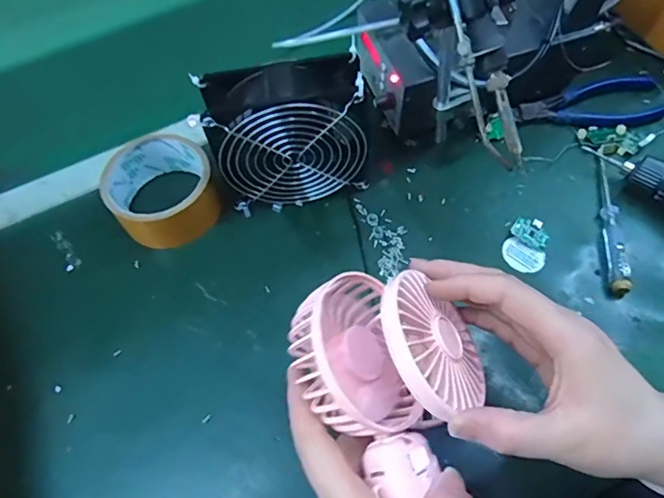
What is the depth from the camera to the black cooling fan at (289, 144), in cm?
40.0
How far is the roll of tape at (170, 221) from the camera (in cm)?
42.3
